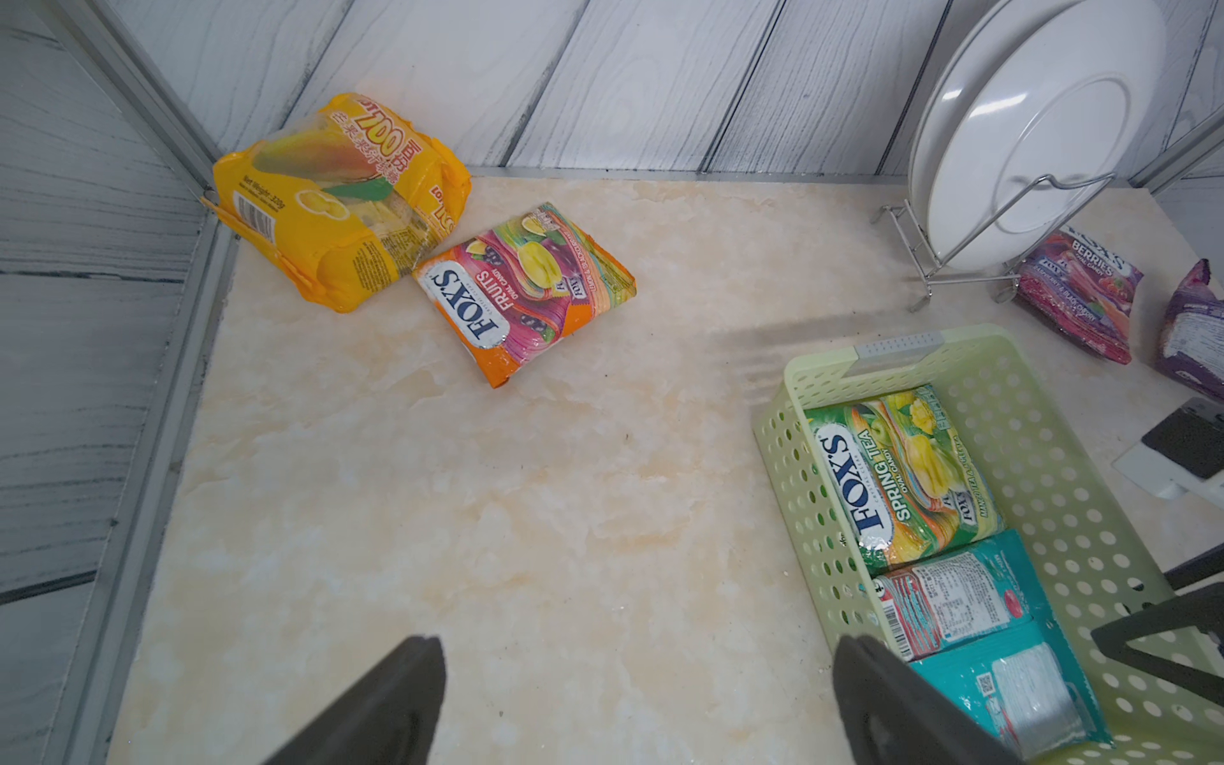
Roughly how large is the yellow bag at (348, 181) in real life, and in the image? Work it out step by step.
True span ≈ 15.6 cm
Edge pixels: (273, 262), (405, 121)
Span in the image = sqrt((405 - 273)^2 + (262 - 121)^2) = 193 px
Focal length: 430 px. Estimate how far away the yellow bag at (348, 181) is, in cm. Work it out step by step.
Distance from the camera = focal length * true span / span in the image = 430 * 15.6 / 193 = 34.8 cm
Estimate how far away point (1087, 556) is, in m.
0.297
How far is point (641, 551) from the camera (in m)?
0.318
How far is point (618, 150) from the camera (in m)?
0.475
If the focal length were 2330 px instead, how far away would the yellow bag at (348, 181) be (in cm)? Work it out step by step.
Distance from the camera = focal length * true span / span in the image = 2330 * 15.6 / 193 = 188.3 cm
